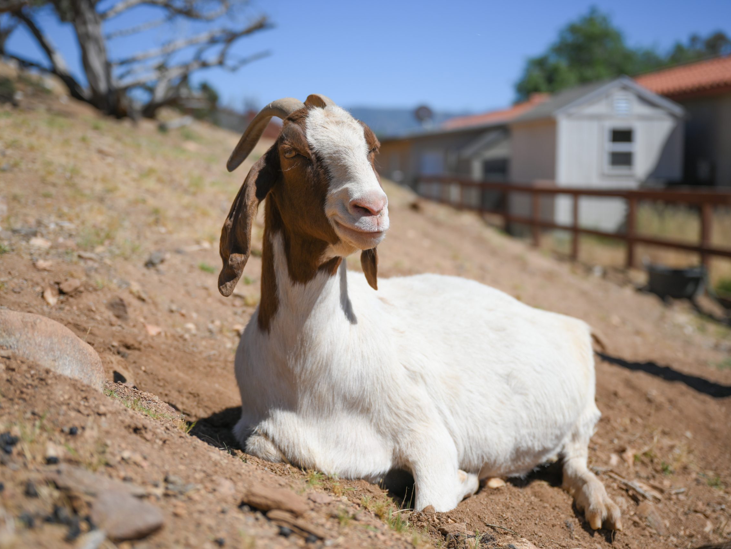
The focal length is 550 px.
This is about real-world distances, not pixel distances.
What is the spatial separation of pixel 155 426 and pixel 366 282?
1.75 meters

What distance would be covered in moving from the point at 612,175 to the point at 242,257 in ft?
61.3

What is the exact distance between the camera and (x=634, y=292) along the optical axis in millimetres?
9684

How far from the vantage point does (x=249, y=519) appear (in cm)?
195

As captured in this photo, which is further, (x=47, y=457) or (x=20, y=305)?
(x=20, y=305)

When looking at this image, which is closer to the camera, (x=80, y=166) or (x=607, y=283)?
(x=80, y=166)

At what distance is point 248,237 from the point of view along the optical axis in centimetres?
282

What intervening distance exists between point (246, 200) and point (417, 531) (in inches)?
70.7

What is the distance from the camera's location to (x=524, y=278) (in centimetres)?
828

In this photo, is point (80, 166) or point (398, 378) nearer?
point (398, 378)

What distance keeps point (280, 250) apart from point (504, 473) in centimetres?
210

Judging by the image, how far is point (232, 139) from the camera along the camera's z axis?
550 inches

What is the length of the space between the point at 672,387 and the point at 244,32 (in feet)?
39.0

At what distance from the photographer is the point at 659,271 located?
934cm

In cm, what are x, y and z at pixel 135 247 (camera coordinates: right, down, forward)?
(-215, -25, 514)

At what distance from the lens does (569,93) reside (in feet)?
67.7

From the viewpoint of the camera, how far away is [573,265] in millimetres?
11467

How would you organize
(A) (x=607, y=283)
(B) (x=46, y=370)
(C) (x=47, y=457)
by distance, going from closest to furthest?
(C) (x=47, y=457)
(B) (x=46, y=370)
(A) (x=607, y=283)

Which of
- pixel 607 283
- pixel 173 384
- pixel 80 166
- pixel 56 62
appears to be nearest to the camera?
pixel 173 384

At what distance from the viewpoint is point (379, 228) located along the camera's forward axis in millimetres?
2511

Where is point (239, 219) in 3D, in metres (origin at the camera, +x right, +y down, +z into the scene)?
(-0.64, -0.28, 2.79)

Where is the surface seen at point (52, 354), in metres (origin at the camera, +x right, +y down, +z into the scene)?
(-1.50, 0.38, 2.63)

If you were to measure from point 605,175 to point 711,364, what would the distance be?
45.0 feet
